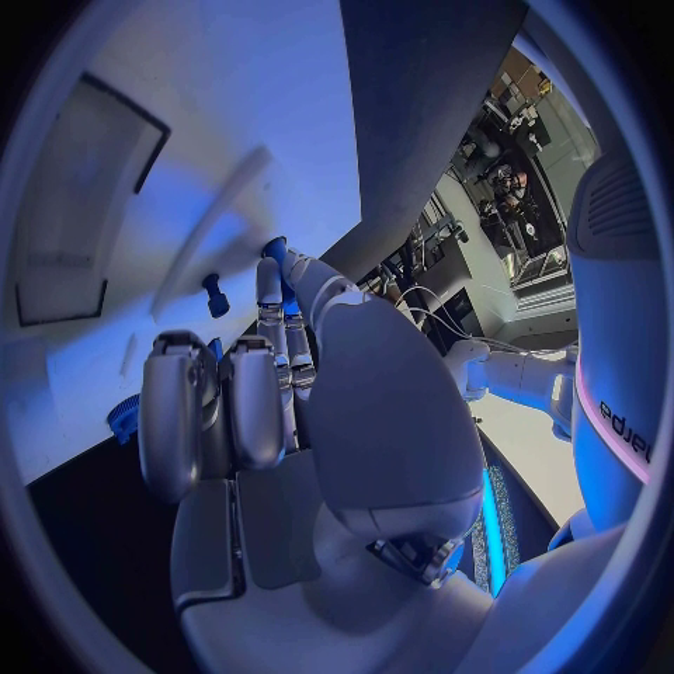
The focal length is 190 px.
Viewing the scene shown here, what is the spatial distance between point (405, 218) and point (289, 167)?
33.3 centimetres

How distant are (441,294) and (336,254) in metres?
1.387

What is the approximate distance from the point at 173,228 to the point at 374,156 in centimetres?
14.7

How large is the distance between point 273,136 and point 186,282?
8.1 cm

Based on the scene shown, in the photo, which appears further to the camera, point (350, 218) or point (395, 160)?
point (350, 218)

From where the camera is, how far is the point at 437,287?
1.334 metres

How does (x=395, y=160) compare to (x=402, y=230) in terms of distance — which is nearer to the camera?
(x=395, y=160)

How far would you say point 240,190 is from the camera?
74 millimetres

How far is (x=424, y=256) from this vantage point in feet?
4.389

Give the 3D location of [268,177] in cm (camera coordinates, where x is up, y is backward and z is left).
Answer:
(6.5, -8.1, 3.2)

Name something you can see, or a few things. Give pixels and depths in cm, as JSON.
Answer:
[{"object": "blue peg", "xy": [214, 295], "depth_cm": 10.6}]

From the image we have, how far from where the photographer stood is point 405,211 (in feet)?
0.998

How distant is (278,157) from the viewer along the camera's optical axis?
0.077m

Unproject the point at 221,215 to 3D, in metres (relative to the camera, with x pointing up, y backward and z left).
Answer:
(0.047, -0.077, 0.054)

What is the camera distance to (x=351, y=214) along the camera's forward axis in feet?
0.606

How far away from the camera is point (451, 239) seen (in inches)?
48.42

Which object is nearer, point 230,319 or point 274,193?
point 274,193

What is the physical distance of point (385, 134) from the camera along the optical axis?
0.108 m
